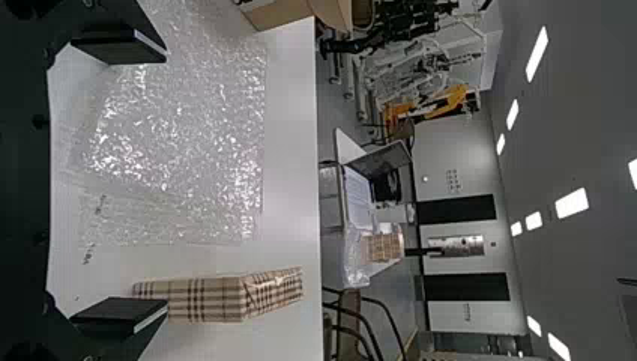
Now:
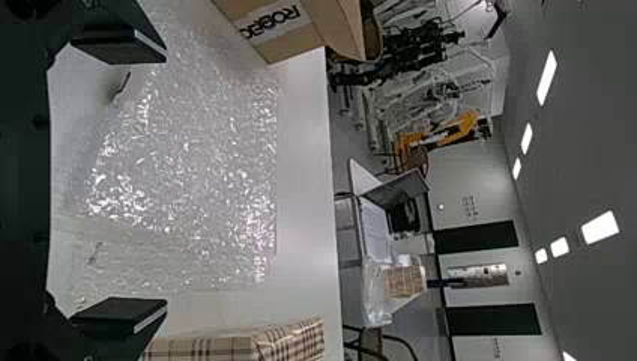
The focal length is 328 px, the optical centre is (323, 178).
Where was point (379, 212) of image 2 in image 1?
[362, 181]
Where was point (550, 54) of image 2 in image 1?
[542, 30]
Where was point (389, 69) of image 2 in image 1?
[381, 38]
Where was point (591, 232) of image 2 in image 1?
[563, 207]
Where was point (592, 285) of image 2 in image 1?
[559, 256]
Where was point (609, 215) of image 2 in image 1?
[581, 192]
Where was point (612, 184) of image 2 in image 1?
[587, 162]
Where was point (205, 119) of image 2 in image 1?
[196, 86]
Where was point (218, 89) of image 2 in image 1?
[209, 56]
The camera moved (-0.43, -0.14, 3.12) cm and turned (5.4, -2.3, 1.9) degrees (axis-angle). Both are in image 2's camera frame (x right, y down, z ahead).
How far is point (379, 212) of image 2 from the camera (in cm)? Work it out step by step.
In image 1: (362, 181)
Lens distortion: small
Without the rotation = (362, 181) rotated by (-5.4, 2.3, -1.9) degrees = (376, 211)
Shift in x = 376 - 379 = -3 px, too small to triangulate
Depth by eye ≈ 143.2 cm
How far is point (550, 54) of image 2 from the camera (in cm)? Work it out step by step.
In image 1: (542, 30)
Lens distortion: small
Without the rotation = (542, 30) rotated by (-5.4, 2.3, -1.9) degrees = (548, 55)
Shift in x = 548 - 550 = -2 px, too small to triangulate
Depth by eye ≈ 484.9 cm
